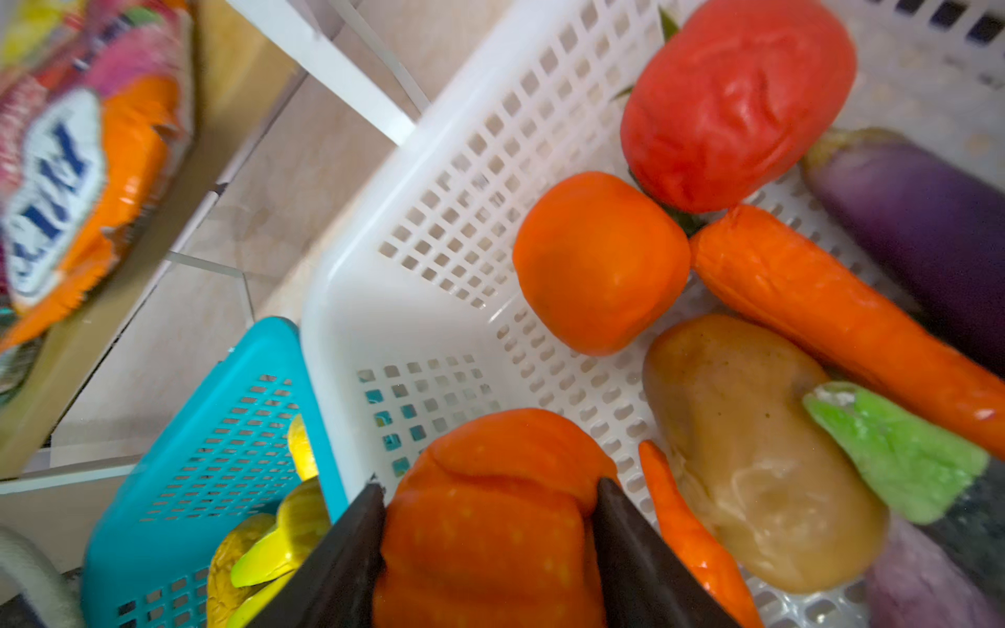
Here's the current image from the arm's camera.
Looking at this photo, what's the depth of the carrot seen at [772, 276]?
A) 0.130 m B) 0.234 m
A
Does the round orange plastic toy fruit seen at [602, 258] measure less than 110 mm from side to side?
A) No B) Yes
B
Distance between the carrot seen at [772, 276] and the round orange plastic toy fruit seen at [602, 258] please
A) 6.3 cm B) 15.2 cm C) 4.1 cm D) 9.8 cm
A
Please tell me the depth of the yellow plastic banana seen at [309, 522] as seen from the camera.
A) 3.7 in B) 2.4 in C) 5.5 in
C
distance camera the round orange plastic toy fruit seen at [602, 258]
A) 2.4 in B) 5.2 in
B
